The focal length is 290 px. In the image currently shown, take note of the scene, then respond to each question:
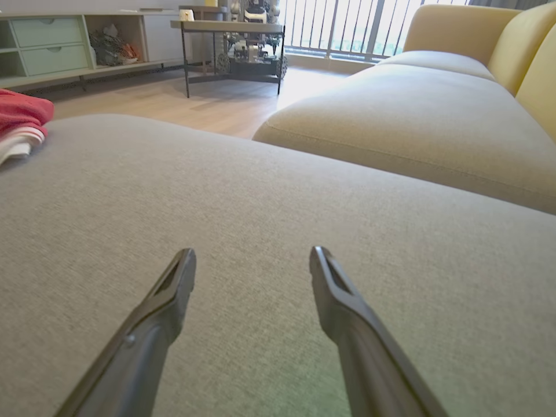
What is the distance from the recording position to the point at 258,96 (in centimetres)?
230.1

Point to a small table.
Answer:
(230, 27)

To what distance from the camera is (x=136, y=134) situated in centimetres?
35.2

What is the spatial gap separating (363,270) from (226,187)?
13.0cm

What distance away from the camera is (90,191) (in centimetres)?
22.1

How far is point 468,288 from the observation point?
0.547 ft

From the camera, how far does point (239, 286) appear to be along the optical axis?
0.498 ft

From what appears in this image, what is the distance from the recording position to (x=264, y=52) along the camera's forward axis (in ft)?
9.965

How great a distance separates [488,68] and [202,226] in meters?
2.560

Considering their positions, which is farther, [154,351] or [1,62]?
[1,62]

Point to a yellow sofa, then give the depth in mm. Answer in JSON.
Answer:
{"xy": [456, 110], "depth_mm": 664}

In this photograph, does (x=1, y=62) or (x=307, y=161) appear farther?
(x=1, y=62)

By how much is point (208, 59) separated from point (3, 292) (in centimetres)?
333.8

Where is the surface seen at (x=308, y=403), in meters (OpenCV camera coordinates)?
(0.012, 0.076, 0.107)

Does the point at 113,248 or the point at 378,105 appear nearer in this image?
the point at 113,248

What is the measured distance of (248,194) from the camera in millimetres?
236

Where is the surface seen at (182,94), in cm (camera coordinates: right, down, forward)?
(-73.9, -88.1, 220.4)

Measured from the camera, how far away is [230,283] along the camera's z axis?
153mm

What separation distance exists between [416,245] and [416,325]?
0.067 m
